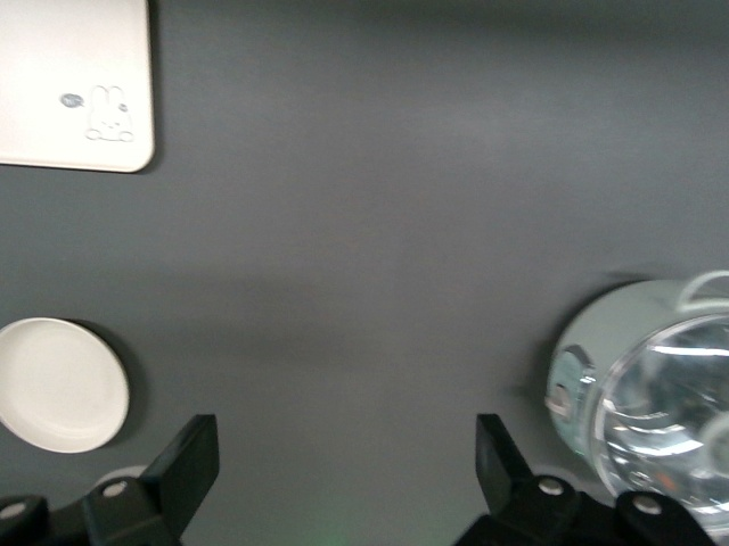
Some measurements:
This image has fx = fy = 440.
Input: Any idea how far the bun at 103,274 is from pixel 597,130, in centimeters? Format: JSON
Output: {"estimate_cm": null}
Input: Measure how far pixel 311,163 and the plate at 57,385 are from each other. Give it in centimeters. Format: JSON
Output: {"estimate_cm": 47.5}
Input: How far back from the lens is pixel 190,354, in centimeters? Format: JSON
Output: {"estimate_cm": 59.3}
